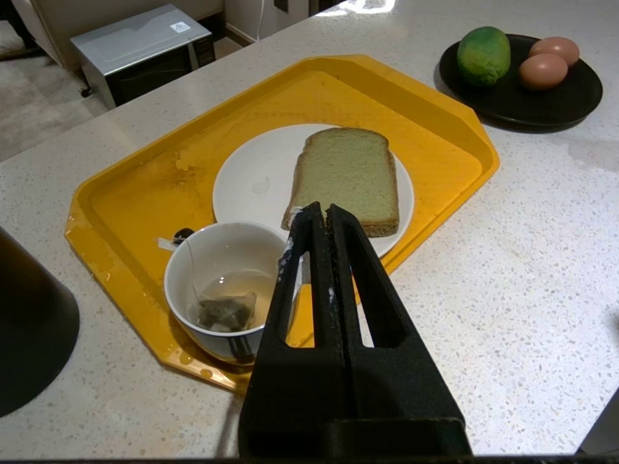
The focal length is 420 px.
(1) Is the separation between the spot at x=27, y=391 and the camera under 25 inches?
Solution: Yes
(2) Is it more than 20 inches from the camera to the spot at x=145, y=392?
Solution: No
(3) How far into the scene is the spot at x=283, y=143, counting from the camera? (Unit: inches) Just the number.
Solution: 18.6
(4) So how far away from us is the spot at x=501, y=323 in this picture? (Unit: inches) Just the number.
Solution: 14.6
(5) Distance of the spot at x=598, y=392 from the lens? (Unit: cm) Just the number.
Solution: 33.7
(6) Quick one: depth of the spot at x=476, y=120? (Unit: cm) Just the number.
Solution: 49.4
